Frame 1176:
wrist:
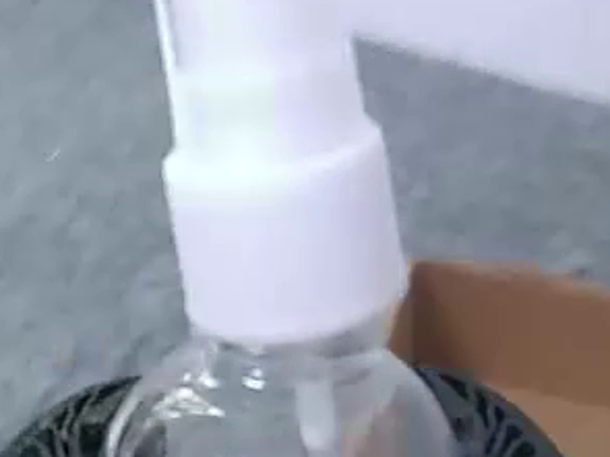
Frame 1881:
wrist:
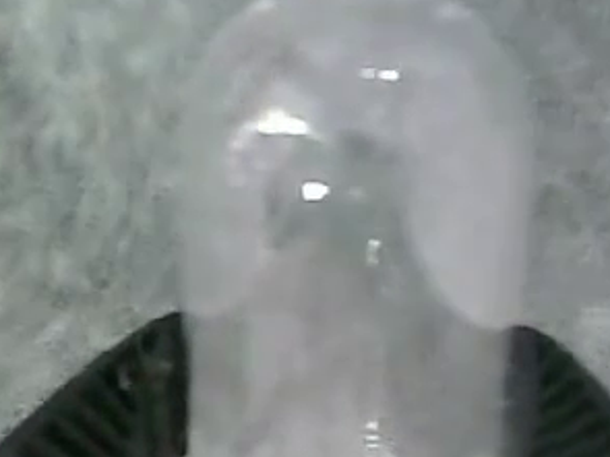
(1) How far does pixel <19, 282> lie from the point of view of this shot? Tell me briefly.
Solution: Pixel <19, 282> is at a depth of 14.7 cm.
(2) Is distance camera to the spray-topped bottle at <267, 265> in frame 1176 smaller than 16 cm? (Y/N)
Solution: Y
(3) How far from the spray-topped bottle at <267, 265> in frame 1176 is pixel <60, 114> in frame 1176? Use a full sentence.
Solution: Taking depth into account, pixel <60, 114> in frame 1176 and the spray-topped bottle at <267, 265> in frame 1176 are 43.8 cm apart.
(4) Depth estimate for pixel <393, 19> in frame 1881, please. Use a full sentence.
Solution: Along the camera's viewing axis, pixel <393, 19> in frame 1881 is 12.9 cm out.
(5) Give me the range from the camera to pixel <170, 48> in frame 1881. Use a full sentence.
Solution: In camera coordinates, pixel <170, 48> in frame 1881 has a depth of 13.7 cm.
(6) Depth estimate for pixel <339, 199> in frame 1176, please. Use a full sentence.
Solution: Along the camera's viewing axis, pixel <339, 199> in frame 1176 is 9.2 cm out.
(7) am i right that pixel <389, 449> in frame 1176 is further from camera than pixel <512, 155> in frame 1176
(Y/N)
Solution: N
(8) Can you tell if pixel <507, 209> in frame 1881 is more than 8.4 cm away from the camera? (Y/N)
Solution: Y
